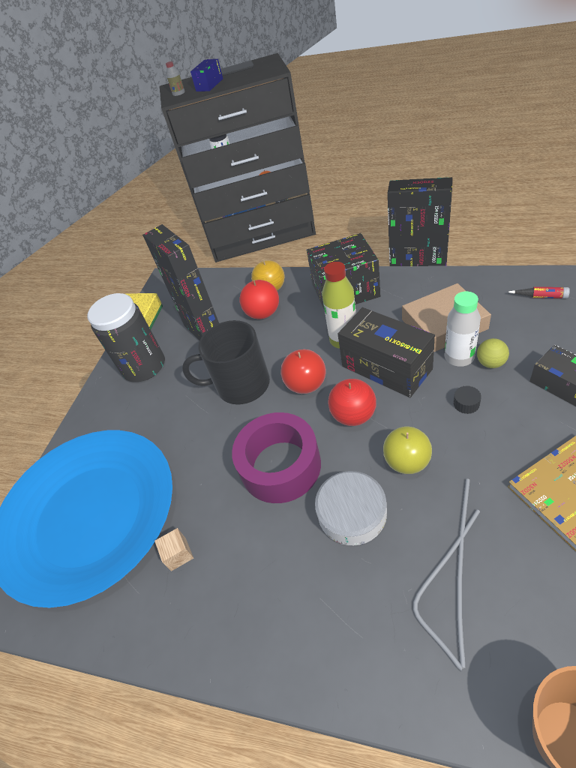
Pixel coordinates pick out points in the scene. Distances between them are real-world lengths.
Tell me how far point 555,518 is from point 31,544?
656 millimetres

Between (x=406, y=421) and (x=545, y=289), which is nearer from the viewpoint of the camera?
(x=406, y=421)

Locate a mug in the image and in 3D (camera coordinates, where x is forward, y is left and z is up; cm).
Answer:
[237, 373], at (71.4, 7.3, 1.6)

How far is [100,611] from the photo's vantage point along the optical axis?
59.8cm

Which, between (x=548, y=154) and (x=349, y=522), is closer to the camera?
(x=349, y=522)

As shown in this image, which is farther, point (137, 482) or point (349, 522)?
point (137, 482)

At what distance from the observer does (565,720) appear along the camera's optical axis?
45.2 centimetres

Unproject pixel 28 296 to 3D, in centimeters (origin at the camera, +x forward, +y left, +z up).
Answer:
(273.1, 142.4, 47.9)

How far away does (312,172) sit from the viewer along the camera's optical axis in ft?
10.01

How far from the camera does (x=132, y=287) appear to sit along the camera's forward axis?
8.558ft

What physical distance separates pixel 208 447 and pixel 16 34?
2.95 meters

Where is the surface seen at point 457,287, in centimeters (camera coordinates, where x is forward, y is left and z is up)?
(80.1, -27.2, 15.5)

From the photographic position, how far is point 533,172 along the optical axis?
262.6 cm

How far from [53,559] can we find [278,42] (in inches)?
185.27

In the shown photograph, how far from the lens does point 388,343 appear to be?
2.270 ft

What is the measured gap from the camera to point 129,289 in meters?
2.60

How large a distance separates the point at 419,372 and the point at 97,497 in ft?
1.59

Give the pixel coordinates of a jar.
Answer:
(126, 337)

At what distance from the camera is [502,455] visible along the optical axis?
63.4 centimetres
